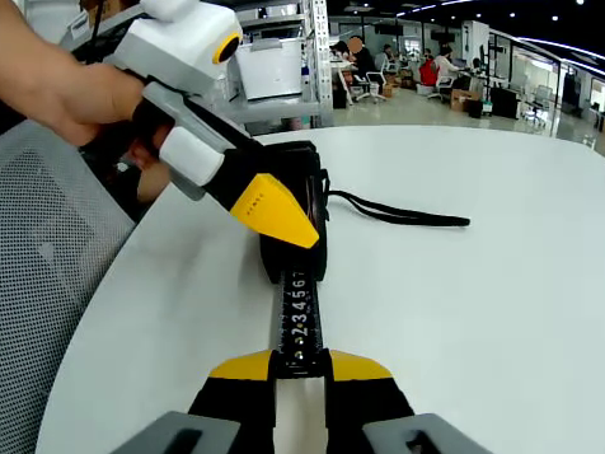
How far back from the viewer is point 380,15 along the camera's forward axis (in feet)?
13.962

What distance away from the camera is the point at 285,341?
12.2cm

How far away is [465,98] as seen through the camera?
3.374 meters

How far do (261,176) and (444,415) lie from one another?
16.6 centimetres

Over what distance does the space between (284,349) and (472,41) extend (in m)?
6.494

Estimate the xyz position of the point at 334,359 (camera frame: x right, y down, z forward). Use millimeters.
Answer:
(13, 51, 95)

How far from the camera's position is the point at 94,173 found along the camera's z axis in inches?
10.08

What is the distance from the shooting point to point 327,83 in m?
0.849

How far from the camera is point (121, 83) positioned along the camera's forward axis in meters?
0.129

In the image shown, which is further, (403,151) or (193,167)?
(403,151)

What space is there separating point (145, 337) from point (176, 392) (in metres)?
0.053

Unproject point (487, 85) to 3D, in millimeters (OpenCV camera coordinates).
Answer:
(3223, -2457, 3380)

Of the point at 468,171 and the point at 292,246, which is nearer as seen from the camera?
the point at 292,246

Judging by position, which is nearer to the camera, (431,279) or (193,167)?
(193,167)

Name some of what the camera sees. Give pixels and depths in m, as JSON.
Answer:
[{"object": "blade", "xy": [299, 308], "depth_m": 0.139}]

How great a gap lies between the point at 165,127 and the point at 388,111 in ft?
12.941

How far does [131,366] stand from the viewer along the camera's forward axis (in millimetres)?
137

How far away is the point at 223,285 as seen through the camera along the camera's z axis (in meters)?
0.197
